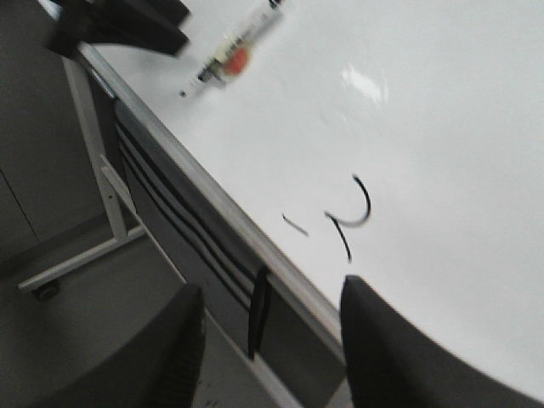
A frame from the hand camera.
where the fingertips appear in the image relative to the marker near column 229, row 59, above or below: below
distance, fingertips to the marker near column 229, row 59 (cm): 32
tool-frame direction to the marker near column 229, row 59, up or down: up
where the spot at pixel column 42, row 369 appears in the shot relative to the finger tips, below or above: below
